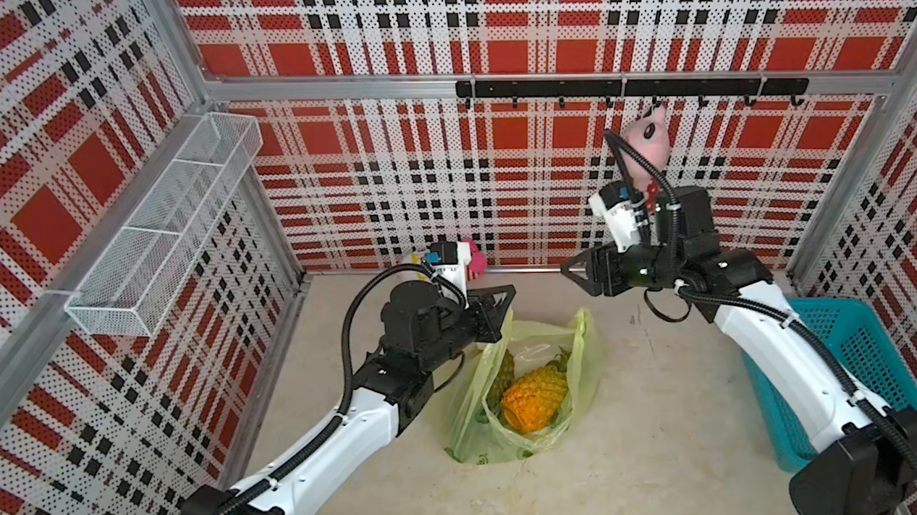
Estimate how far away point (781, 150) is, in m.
1.039
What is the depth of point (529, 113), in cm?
98.1
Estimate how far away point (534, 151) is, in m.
1.054
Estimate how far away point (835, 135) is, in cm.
101.4
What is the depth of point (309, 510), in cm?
48.0
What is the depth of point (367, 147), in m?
1.035
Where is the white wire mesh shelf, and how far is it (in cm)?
(132, 287), 69.8 cm
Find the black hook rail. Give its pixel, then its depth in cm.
(654, 87), 90.3 cm
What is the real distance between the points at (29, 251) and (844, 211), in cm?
133.6
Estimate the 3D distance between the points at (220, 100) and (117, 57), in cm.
18.7
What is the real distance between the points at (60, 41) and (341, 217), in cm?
55.1
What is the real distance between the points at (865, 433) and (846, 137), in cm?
76.1
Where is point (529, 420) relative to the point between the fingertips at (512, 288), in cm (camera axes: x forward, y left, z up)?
12.1, -2.6, -21.9
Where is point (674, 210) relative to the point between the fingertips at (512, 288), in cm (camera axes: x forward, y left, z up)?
-16.7, -19.5, 8.1
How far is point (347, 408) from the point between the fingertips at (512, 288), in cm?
31.8
